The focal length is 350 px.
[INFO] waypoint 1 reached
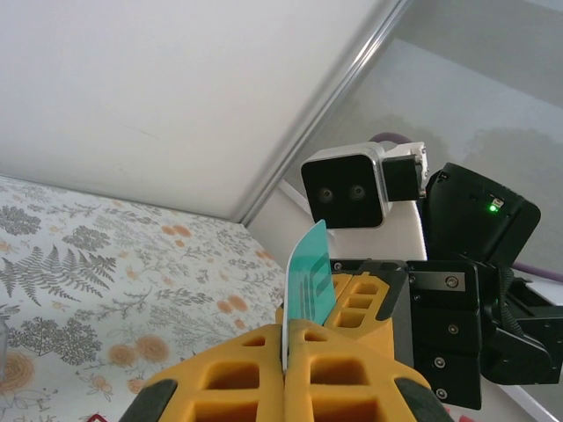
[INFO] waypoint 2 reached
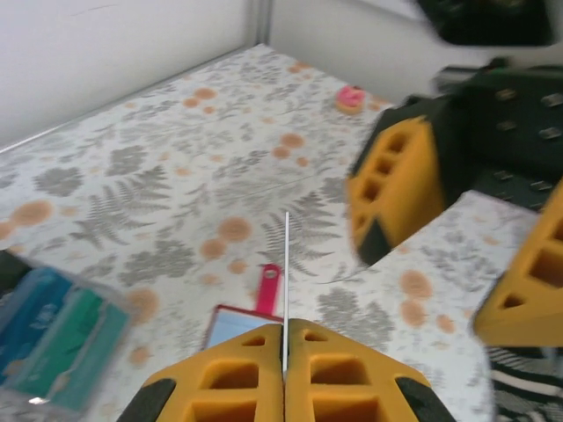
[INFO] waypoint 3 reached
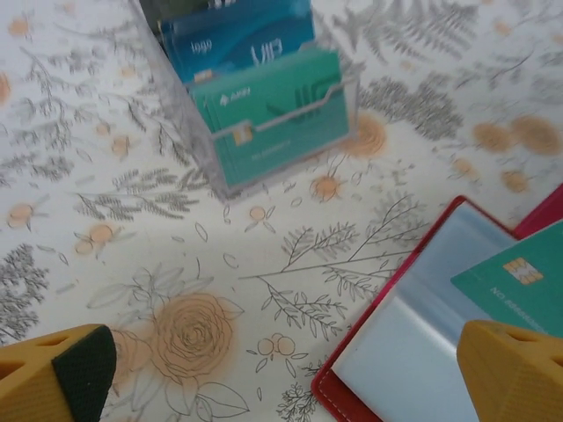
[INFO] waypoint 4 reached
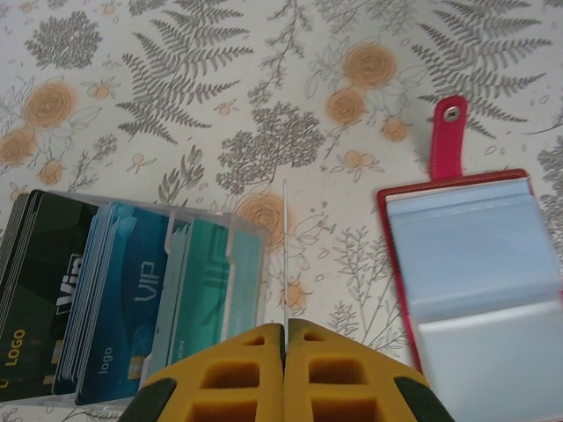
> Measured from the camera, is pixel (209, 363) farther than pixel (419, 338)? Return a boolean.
False
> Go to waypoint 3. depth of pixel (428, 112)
Roughly 26.7 cm.
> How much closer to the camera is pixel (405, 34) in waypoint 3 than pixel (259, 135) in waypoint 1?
58.8 cm.
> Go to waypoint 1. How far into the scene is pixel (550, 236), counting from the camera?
Roughly 69.4 cm.
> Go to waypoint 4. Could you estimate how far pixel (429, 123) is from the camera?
Roughly 25.1 cm.
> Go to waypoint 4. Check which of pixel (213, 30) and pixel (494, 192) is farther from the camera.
Pixel (213, 30).
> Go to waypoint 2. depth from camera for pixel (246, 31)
Roughly 87.4 cm.
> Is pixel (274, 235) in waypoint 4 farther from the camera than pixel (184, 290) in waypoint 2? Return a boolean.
False
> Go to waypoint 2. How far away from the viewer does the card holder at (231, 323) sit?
Roughly 35.8 cm.
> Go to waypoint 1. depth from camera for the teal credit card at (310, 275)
Roughly 12.2 cm.
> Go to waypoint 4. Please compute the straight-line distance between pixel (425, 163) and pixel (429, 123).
Roughly 3.2 cm.
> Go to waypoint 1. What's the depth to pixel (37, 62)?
Roughly 49.7 cm.
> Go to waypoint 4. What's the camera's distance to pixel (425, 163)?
Roughly 24.4 cm.
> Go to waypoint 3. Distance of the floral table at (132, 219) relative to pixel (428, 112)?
Roughly 22.8 cm.
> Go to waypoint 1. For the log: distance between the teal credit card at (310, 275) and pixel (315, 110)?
Roughly 90.2 cm.
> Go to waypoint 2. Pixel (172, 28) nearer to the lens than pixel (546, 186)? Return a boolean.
False
